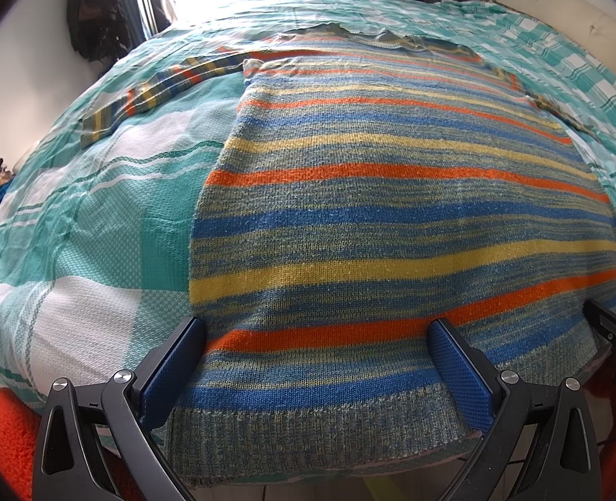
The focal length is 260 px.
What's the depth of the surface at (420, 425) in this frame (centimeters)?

approximately 7.4 centimeters

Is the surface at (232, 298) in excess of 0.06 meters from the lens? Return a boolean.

true

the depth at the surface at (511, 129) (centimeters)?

approximately 16.5 centimeters

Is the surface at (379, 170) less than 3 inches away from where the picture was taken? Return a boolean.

false

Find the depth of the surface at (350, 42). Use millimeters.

approximately 300 millimeters

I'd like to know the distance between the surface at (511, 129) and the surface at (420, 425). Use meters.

approximately 0.242 meters

